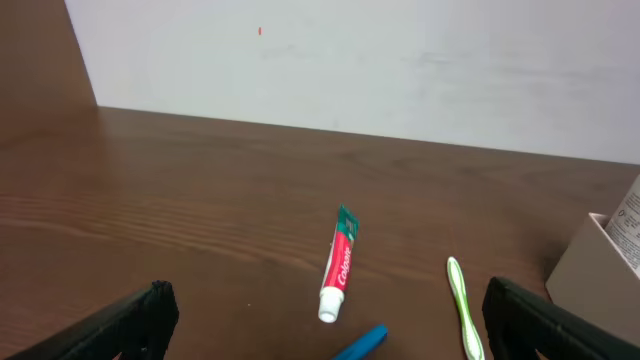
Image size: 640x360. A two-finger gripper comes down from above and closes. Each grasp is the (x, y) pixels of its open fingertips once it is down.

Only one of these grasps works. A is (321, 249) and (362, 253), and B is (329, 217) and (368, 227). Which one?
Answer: A

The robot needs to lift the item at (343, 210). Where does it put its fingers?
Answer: [[320, 256], [360, 263]]

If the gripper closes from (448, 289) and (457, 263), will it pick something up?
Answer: No

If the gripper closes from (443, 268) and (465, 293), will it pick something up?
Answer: No

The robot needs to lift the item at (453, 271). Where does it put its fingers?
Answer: [[437, 278], [471, 282]]

